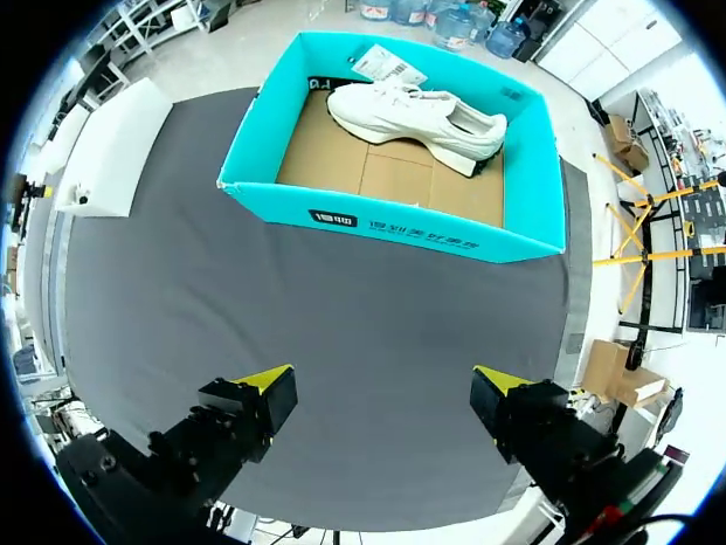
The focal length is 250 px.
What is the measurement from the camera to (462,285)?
0.374 m

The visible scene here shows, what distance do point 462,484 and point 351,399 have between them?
0.350 meters

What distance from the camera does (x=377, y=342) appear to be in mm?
365

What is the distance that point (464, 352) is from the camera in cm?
36.9

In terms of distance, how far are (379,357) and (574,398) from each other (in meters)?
1.896

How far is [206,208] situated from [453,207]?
0.428m

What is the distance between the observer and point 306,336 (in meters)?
0.361

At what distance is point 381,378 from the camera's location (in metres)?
0.362

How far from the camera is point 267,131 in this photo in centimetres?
27.7

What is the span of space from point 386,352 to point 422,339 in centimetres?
6.1

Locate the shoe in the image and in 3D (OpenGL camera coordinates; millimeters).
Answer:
[415, 115], at (69, 223, -290)

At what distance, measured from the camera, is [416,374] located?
0.364 m

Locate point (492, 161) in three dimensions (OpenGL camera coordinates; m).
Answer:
(0.238, 0.211, -0.381)

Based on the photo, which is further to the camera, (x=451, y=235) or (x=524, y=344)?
(x=524, y=344)

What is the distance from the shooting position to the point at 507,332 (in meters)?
0.373

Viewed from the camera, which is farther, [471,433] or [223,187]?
[471,433]

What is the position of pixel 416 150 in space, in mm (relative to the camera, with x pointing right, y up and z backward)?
(88, 211, -378)

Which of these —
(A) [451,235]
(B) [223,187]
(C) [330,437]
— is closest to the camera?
(B) [223,187]
